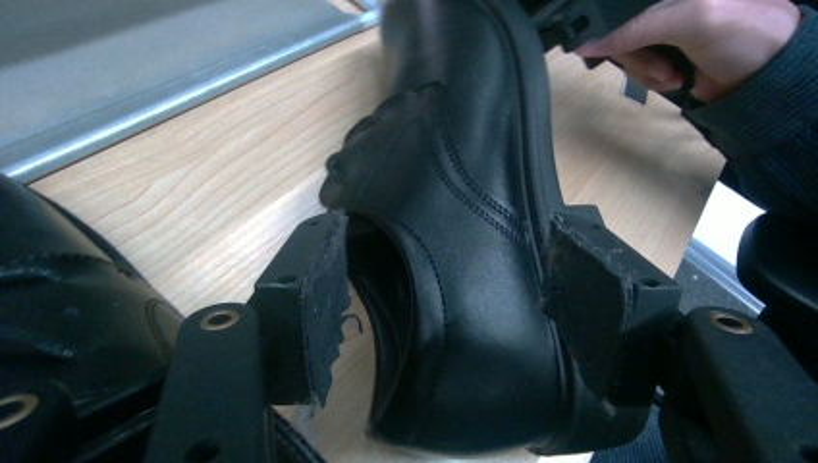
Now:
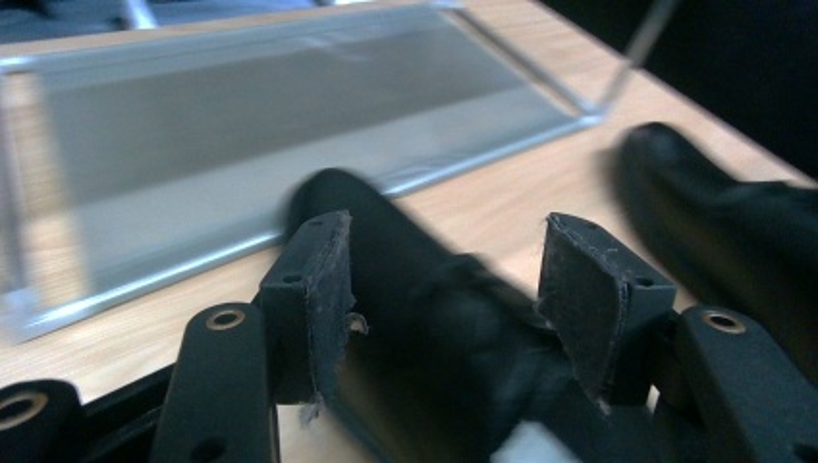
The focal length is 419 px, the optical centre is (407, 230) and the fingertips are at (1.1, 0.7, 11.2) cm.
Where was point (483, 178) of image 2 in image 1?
[224, 108]
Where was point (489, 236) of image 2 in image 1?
[223, 191]
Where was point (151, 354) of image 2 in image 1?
out of view
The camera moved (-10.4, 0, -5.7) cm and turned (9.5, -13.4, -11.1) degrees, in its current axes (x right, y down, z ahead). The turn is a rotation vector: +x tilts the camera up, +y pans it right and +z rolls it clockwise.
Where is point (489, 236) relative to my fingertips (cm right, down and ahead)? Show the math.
Same point in image 1: (223, 191)
Lens distortion: small
Corrected for the turn = (223, 191) rotated by (-9.5, 13.4, 11.1) degrees = (335, 238)
Parallax in x = 335 - 489 = -154 px
Pixels from centre = 335 - 407 = -72 px
Depth = (focal length * move right - pixels from centre * move ahead) / parallax = (419 * (-10.4) - (-72) * (-5.7)) / (-154) = (-4357.6 - 410.4) / (-154) = -4768 / (-154) = 31.0 cm
Right of the camera = (x - centre x) * depth / focal length = (489 - 407) * 31.0 / 419 = 6.1 cm
Down from the camera = (y - centre y) * depth / focal length = (236 - 230) * 31.0 / 419 = 0.4 cm
From the fingertips = (right, down, depth) - fingertips = (6.1, 0.4, 31.0) - (1.1, 0.7, 11.2) = (5.0, -0.3, 19.8) cm
Between the fingers? no
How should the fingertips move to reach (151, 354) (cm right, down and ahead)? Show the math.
Same point in image 1: out of view, so can't triangulate
Depth: about 22.2 cm
Right of the camera = (x - centre x) * depth / focal length = (151 - 407) * 22.2 / 419 = -13.6 cm
Down from the camera = (y - centre y) * depth / focal length = (354 - 230) * 22.2 / 419 = 6.6 cm
From the fingertips = (right, down, depth) - fingertips = (-13.6, 6.6, 22.2) - (1.1, 0.7, 11.2) = (-14.7, 5.9, 11.0) cm
Between the fingers? no
